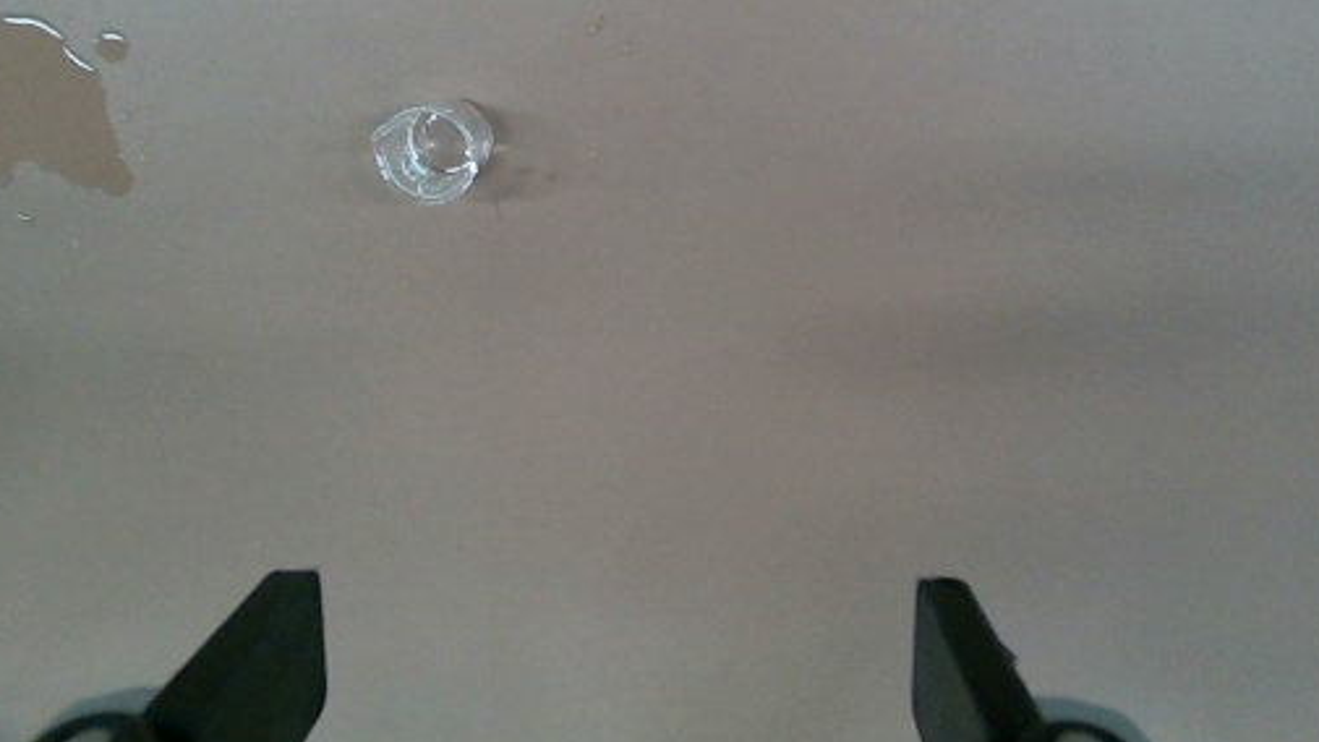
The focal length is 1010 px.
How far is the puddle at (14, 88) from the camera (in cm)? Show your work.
Real size ~ 9.4 cm
Opposite edges: (5, 184), (21, 15)
Size in pixels = sqrt((21 - 5)**2 + (184 - 15)**2) = 170 px
Depth = focal length * real size / size in pixels = 1010 * 9.4 / 170 = 55.8 cm
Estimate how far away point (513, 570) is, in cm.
62.1
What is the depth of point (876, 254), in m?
0.58
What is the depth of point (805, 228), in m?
0.57
